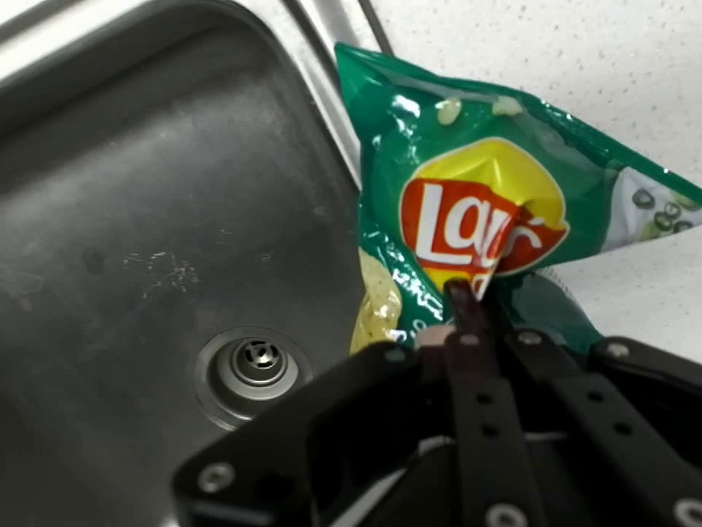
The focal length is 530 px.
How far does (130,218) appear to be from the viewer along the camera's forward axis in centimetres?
44.7

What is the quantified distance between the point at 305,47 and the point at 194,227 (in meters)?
0.215

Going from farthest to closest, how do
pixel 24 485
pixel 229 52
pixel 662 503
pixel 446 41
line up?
pixel 24 485, pixel 229 52, pixel 446 41, pixel 662 503

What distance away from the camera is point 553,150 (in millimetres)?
143

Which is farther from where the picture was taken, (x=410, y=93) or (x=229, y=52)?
(x=229, y=52)

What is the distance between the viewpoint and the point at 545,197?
0.466 feet

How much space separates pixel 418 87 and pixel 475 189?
3.6 cm

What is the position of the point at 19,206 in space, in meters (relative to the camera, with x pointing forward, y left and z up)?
(0.439, 0.266, 0.046)

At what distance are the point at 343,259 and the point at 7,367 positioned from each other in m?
0.315

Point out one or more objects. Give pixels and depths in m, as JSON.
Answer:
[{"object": "pack", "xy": [477, 198], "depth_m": 0.146}]

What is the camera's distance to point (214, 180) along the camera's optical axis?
438mm

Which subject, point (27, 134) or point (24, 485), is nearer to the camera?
point (27, 134)

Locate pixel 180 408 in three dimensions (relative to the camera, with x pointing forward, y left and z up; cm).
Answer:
(52.5, 16.5, -14.0)

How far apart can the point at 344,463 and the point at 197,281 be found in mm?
388

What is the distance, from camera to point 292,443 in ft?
0.301

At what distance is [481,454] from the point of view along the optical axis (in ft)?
0.264

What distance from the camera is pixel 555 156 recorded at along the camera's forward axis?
14.3cm

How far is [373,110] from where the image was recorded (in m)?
0.160
